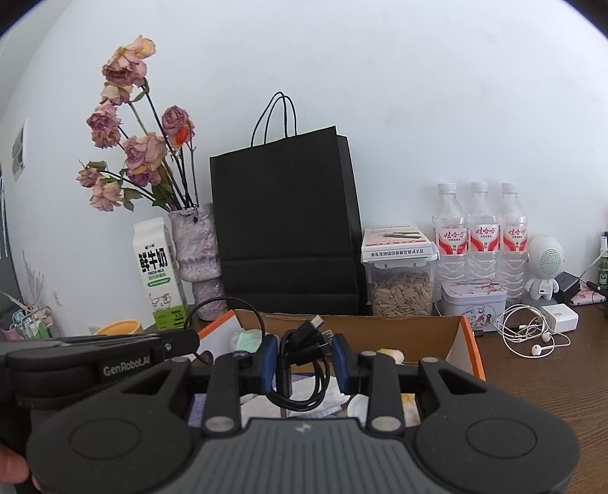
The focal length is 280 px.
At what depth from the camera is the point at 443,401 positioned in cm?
6.1

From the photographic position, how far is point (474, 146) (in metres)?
0.411

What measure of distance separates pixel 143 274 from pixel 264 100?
44.0 cm

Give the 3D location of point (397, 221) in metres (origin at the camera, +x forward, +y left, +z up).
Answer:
(0.503, -0.173, 0.098)

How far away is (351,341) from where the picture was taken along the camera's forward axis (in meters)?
0.363

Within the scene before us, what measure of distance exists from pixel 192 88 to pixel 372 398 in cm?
74.7

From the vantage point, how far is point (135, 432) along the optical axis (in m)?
0.046

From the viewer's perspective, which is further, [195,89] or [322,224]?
[195,89]

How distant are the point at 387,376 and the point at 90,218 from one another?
113.1 centimetres

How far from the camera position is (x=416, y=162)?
1.505 ft

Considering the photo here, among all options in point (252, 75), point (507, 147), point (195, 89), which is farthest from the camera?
point (195, 89)

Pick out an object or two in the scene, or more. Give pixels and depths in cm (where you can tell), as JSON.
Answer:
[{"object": "tin", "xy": [473, 302], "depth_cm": 36.9}, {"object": "coiled black USB cable", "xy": [302, 344]}, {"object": "seed jar", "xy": [401, 293], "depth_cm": 41.8}, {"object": "open cardboard box", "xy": [469, 352], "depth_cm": 23.7}]

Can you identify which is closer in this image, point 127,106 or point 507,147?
point 507,147

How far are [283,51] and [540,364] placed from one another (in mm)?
722

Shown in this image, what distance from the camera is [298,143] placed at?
0.415 metres

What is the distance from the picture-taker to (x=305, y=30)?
1.426ft

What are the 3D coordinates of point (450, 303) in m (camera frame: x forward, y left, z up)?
(0.385, -0.219, -0.044)

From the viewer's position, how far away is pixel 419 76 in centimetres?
40.4
